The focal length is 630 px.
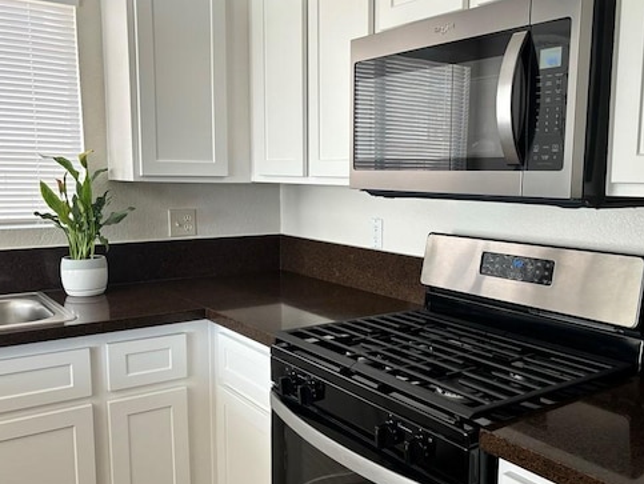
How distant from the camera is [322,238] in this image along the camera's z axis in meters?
2.65

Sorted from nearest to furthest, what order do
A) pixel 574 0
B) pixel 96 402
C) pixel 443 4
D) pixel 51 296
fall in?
pixel 574 0, pixel 443 4, pixel 96 402, pixel 51 296

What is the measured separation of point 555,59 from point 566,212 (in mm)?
536

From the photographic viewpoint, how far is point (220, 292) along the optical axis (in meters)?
2.39

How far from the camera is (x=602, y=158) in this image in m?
1.25

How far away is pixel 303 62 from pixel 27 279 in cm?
128

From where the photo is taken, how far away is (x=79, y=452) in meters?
1.96

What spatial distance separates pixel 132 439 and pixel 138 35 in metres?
1.36

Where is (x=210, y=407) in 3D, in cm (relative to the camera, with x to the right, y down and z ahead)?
(-38, 56, 217)

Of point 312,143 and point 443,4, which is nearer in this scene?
point 443,4

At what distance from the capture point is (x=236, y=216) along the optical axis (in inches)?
111

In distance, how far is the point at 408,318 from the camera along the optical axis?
75.4 inches

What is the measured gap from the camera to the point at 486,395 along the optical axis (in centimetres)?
123

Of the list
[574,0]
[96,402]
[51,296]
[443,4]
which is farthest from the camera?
[51,296]

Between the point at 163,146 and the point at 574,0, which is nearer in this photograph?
the point at 574,0

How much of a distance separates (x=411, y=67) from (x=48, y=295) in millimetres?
1564

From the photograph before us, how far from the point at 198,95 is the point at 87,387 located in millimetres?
1102

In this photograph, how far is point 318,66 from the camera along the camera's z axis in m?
2.08

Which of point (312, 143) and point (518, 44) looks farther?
point (312, 143)

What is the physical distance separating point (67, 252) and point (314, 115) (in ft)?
3.61

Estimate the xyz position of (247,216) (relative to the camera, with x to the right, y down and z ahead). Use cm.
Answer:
(-33, -11, 284)

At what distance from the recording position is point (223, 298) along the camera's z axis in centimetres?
228

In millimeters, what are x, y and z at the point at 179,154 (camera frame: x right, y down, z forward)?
(-519, -321, 2365)
